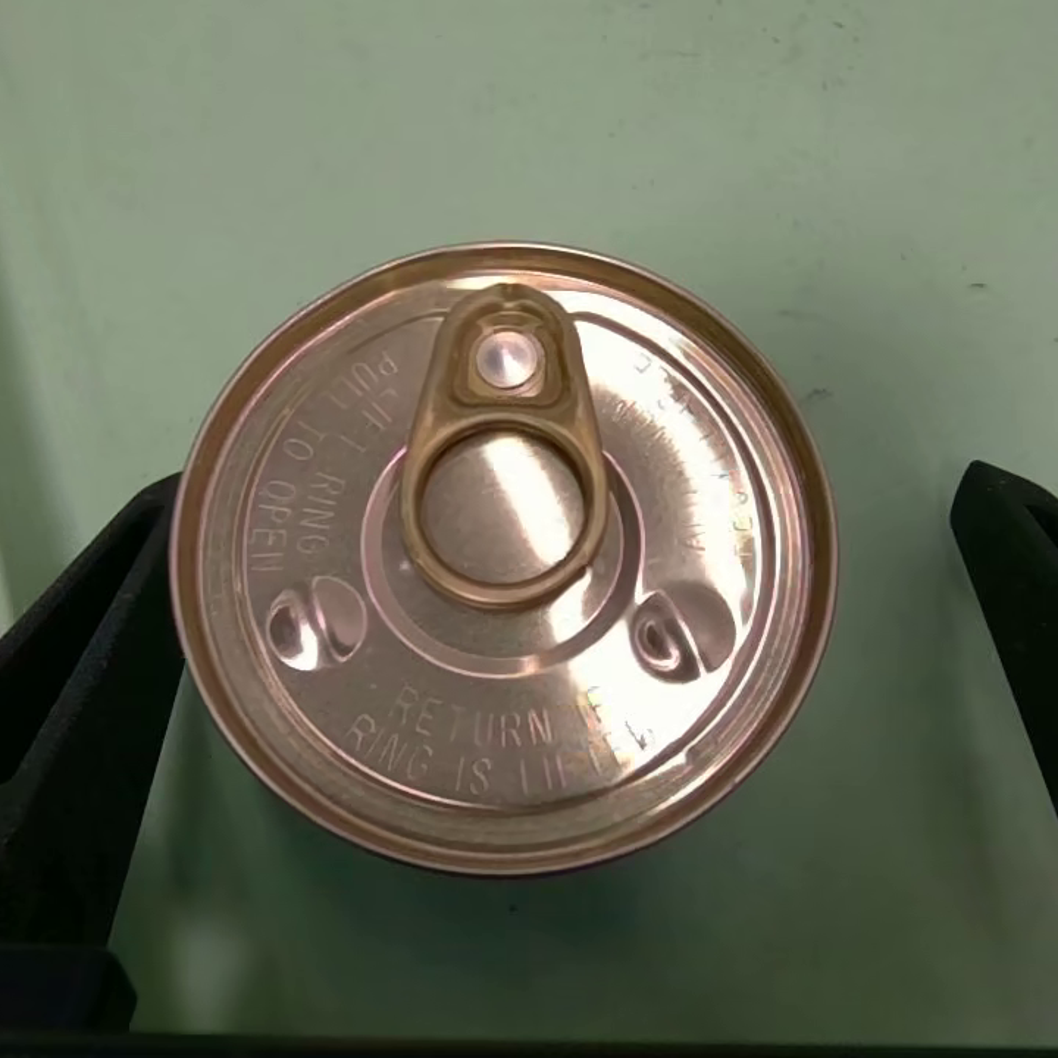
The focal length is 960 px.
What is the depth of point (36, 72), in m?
0.163
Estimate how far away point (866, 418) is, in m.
0.136
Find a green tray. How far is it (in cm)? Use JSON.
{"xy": [1052, 218], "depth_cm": 14.6}
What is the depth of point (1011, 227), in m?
0.145
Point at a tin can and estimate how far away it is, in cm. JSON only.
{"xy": [503, 556], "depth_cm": 9.7}
